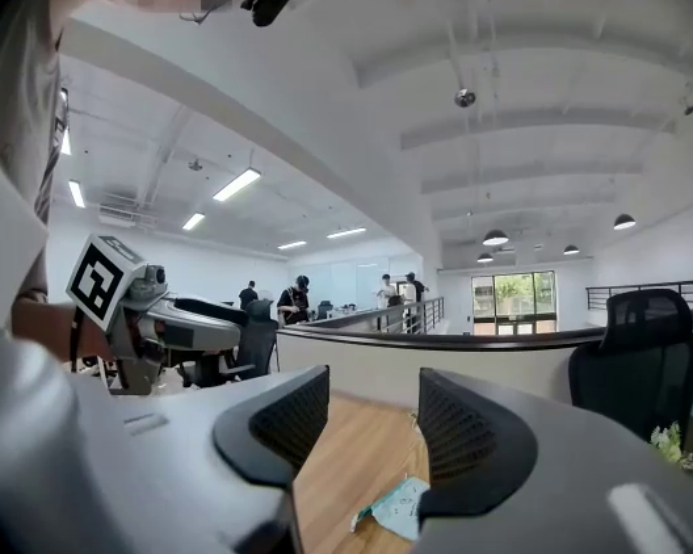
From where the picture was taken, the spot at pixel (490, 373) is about 0.53 m away.
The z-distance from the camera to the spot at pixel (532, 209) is 3.67 m.
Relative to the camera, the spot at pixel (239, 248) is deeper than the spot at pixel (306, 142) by 5.14 m.
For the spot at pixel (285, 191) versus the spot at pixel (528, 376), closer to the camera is the spot at pixel (528, 376).
